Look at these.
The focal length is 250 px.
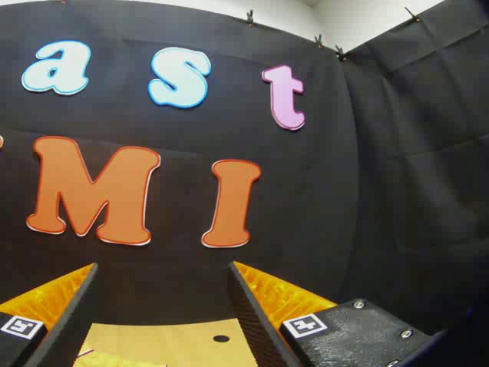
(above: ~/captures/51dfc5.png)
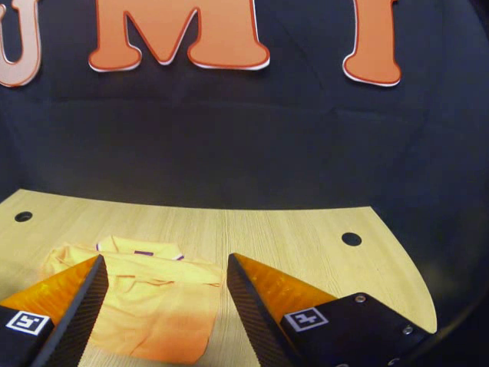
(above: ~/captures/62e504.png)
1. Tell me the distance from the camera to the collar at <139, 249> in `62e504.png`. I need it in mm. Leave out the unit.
438
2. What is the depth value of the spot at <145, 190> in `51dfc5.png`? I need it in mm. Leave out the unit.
600
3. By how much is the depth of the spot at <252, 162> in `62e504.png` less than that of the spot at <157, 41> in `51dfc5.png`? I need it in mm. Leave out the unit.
102
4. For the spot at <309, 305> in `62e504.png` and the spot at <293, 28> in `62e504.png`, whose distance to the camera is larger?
spot at <293, 28> in `62e504.png`
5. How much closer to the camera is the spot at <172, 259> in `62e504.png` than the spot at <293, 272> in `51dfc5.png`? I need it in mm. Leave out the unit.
407
